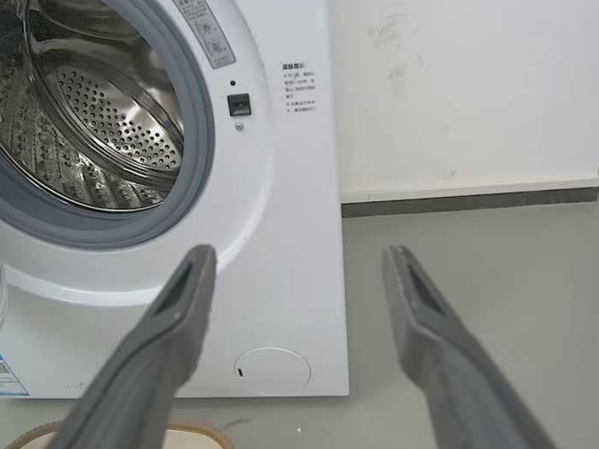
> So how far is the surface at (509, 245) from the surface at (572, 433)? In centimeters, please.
47.3cm.
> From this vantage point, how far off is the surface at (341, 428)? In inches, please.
25.3in.
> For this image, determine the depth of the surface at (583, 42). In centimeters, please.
91.7cm.
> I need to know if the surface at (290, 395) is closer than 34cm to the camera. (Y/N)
N.
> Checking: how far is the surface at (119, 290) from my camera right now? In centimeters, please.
57.5cm.
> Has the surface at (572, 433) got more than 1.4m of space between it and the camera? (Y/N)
N.
